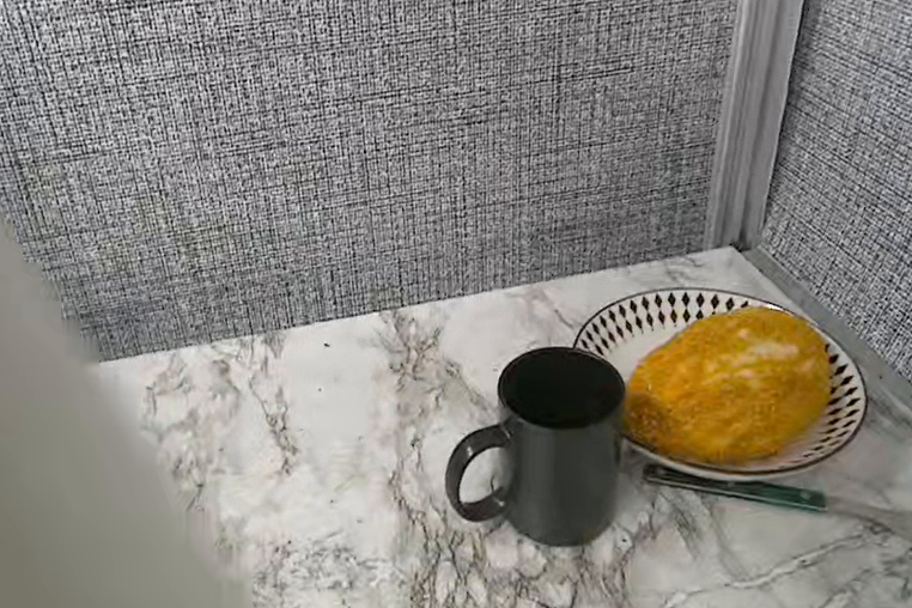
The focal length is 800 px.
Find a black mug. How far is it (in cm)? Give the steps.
Location: (561, 387)
Edges: (473, 431), (618, 456)
Size in pixels = √((618 − 473)² + (456 − 431)²) = 147 px
True size ≈ 9.1 cm
Depth = focal length × true size / size in pixels = 800 × 9.1 / 147 = 49.5 cm
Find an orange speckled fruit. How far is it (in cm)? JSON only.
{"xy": [729, 391], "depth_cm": 55.1}
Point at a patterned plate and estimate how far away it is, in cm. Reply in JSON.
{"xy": [633, 327], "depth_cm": 69.3}
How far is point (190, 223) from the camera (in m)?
0.77
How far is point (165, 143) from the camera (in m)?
0.73
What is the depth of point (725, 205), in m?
0.85
